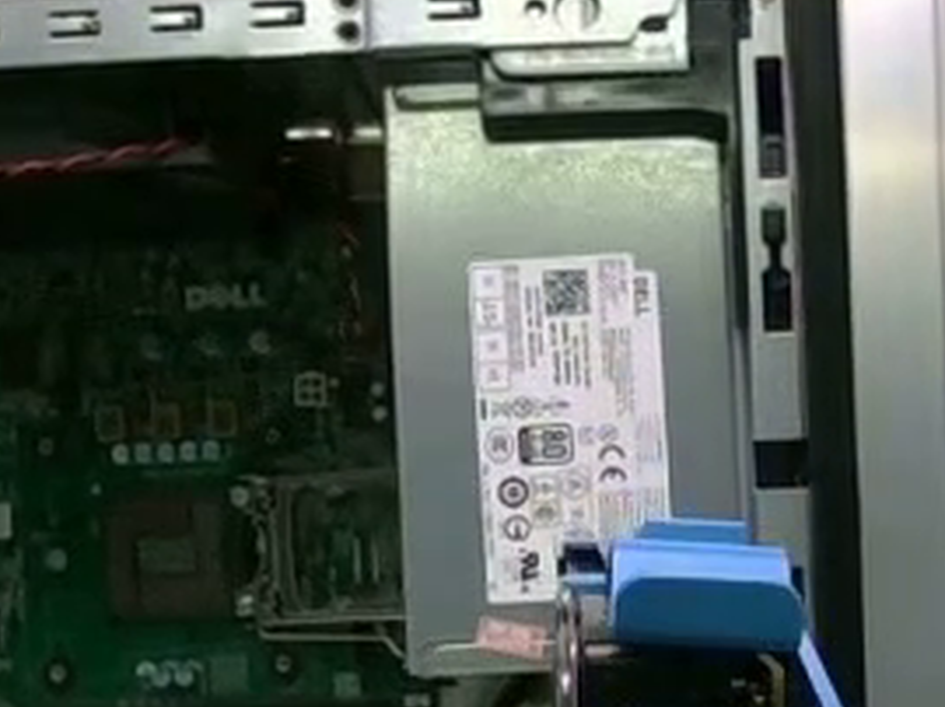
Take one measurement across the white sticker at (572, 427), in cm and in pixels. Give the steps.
Actual size ~ 4.1 cm
Opposite edges: (480, 433), (662, 422)
Size in the image = sqrt((662 - 480)**2 + (433 - 422)**2) = 182 px
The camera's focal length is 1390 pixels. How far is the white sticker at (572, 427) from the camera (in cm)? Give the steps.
Depth = focal length * actual size / size in the image = 1390 * 4.1 / 182 = 31.3 cm
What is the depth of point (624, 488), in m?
0.314
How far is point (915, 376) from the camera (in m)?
0.474
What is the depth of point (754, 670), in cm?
12.8
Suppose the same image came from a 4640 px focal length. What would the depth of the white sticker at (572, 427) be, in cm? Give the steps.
Depth = focal length * actual size / size in the image = 4640 * 4.1 / 182 = 104.5 cm
